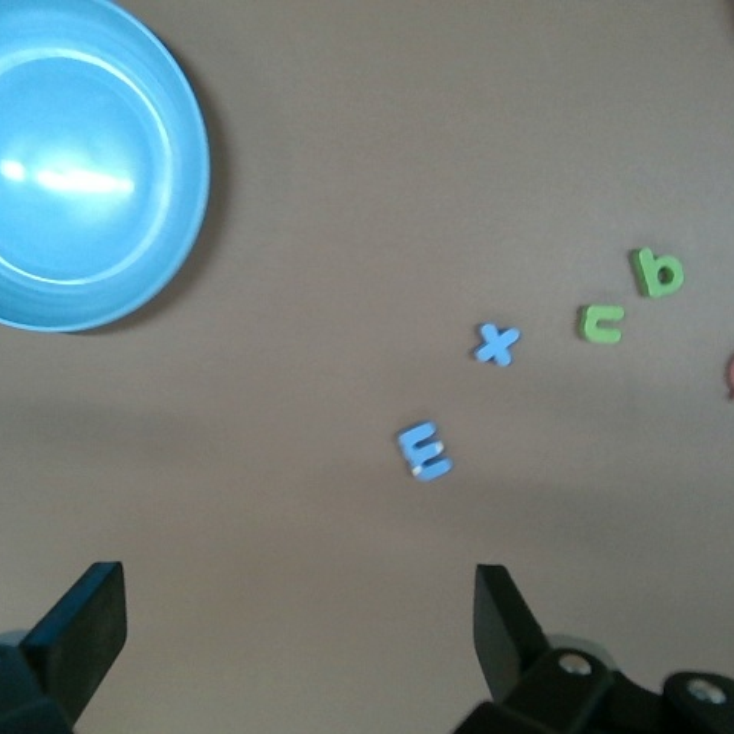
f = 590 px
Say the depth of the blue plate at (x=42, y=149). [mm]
364 mm.
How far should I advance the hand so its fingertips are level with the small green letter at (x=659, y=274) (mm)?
227 mm.
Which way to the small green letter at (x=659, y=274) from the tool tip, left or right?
Right.
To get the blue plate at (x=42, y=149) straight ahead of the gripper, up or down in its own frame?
Up.
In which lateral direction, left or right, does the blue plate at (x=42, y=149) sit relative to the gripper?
Left.
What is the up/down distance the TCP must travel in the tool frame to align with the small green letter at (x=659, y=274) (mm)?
107 mm up.
